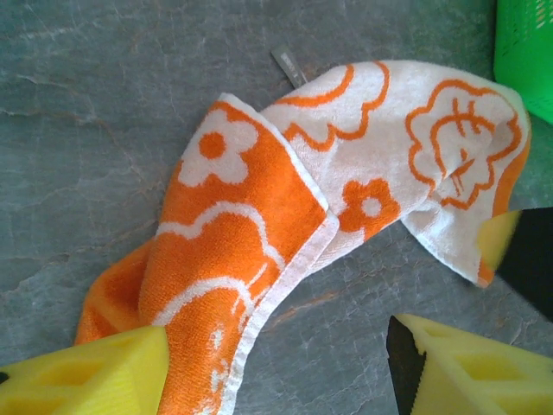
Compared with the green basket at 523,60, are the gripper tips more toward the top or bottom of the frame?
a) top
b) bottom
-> b)
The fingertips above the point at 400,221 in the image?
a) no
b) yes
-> a)
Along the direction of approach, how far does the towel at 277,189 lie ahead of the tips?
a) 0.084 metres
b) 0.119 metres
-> b)
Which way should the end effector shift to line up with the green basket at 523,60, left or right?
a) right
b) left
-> a)
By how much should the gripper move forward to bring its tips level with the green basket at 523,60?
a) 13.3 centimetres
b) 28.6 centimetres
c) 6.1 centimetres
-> b)
